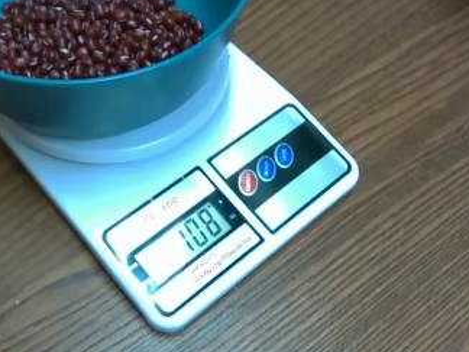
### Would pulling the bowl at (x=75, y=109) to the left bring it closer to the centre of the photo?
no

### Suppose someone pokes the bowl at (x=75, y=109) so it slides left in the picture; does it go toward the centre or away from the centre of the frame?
away from the centre

